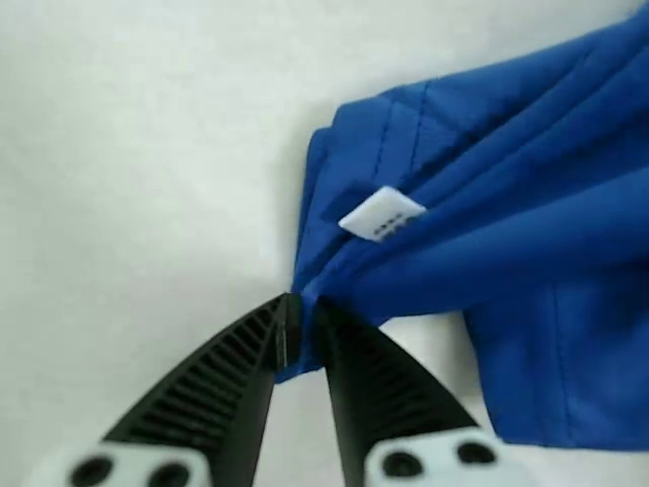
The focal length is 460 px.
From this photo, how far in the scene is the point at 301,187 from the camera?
121 millimetres

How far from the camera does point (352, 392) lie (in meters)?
0.10

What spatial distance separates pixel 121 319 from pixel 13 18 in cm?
8.4

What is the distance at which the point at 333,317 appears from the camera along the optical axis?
0.388ft

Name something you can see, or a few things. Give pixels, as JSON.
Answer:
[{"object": "small white label", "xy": [380, 218]}]

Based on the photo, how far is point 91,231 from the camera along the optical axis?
12.9 centimetres

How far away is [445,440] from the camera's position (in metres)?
0.08

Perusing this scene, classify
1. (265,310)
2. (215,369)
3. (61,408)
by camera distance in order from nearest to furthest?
1. (215,369)
2. (265,310)
3. (61,408)

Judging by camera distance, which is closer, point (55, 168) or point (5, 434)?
point (55, 168)

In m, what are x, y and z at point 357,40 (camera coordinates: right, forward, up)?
(0.008, 0.111, 0.049)

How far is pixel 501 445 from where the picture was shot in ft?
0.25

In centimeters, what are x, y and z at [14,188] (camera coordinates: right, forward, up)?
(-8.6, 12.8, 1.5)

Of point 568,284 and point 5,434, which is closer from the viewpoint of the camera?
point 568,284

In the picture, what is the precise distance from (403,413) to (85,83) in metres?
0.11

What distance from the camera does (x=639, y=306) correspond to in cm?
11.1

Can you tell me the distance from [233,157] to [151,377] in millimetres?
72

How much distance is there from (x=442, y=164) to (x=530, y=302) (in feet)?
0.14

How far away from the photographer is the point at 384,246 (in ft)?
0.39
